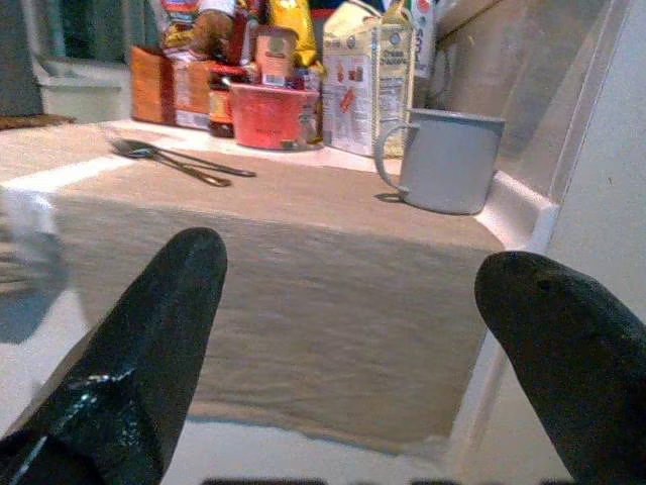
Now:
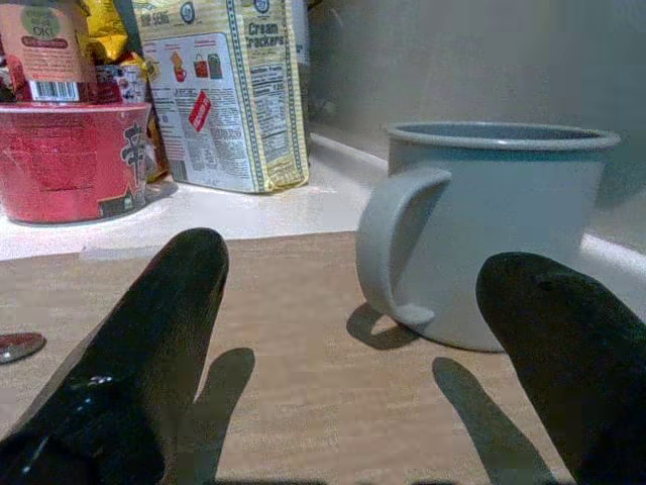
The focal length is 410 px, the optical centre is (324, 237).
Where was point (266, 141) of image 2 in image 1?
[382, 124]
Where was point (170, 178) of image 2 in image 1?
[321, 143]
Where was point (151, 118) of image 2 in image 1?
[318, 102]
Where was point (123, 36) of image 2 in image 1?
[313, 51]
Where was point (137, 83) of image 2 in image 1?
[315, 80]
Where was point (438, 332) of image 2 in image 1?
[410, 200]
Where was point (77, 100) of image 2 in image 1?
[282, 86]
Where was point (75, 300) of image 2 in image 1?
[267, 170]
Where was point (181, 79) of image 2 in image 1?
[340, 80]
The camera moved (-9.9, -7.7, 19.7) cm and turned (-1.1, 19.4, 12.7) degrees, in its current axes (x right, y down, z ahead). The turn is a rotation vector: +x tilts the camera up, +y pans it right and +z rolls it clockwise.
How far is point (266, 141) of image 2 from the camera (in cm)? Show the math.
Same point in image 1: (382, 124)
Lens distortion: small
Without the rotation = (382, 124) rotated by (1.1, -19.4, -12.7) degrees = (215, 119)
Shift in x = 215 - 266 = -51 px
Pixels from centre = 215 - 324 = -109 px
Depth = (focal length * move right - pixels from centre * move ahead) / shift = (410 * (-9.9) - (-109) * 19.7) / (-51) = (-4059 - (-2147.3)) / (-51) = -1911.7 / (-51) = 37.5 cm
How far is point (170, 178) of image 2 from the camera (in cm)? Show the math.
Same point in image 1: (321, 143)
Lens distortion: small
Without the rotation = (321, 143) rotated by (1.1, -19.4, -12.7) degrees = (153, 147)
Shift in y = 147 - 178 = -31 px
Pixels from centre = 147 - 237 = -90 px
Depth = (focal length * move down - pixels from centre * move ahead) / shift = (410 * (-7.7) - (-90) * 19.7) / (-31) = (-3157 - (-1773)) / (-31) = -1384 / (-31) = 44.6 cm
